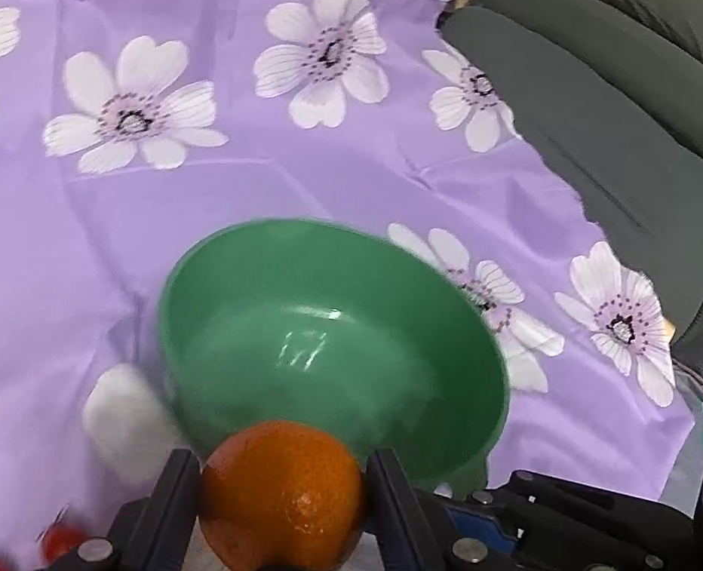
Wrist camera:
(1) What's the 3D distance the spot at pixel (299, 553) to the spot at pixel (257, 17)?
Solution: ~671 mm.
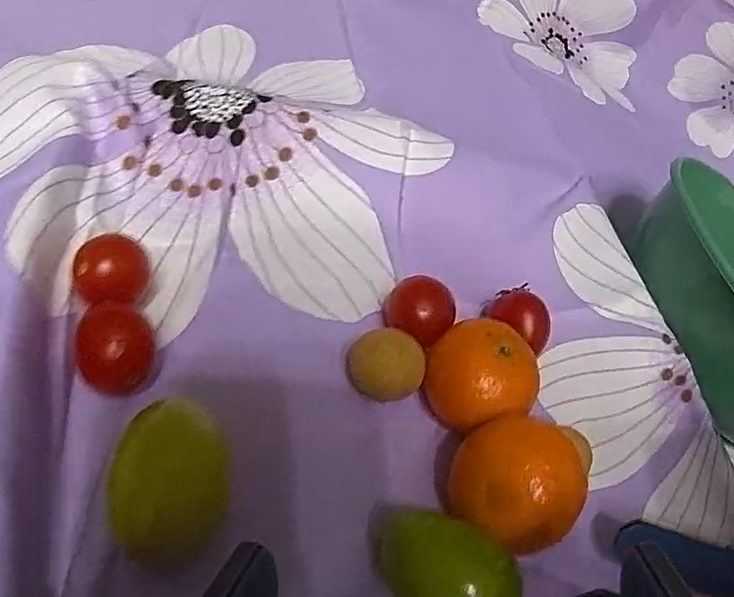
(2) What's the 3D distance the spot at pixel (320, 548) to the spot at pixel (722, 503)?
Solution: ~171 mm.
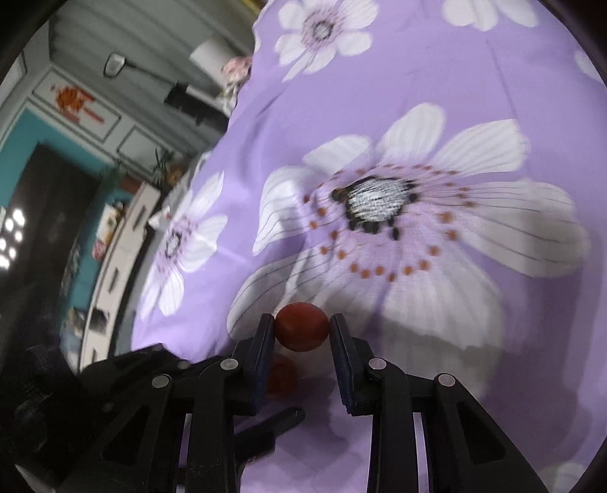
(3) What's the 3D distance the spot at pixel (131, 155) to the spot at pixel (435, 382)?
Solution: ~2451 mm.
